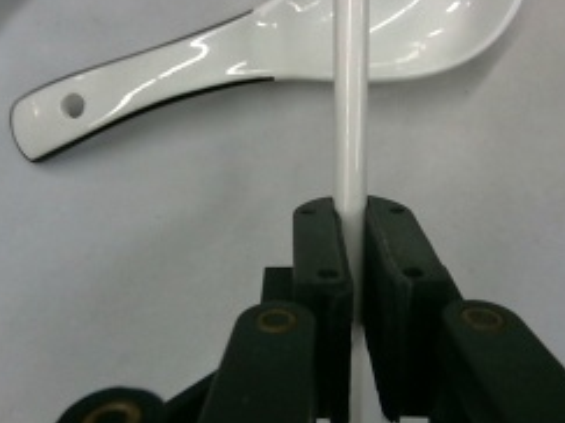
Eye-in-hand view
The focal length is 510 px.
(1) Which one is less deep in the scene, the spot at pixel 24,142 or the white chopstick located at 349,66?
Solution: The white chopstick located at 349,66.
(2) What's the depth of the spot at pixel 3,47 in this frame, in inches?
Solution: 5.4 in.
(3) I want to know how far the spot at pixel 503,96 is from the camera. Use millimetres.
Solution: 140 mm.
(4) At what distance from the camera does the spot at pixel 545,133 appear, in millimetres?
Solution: 139 mm.
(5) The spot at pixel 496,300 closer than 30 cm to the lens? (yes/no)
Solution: Yes.
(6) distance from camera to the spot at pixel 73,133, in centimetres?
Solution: 12.8 cm.
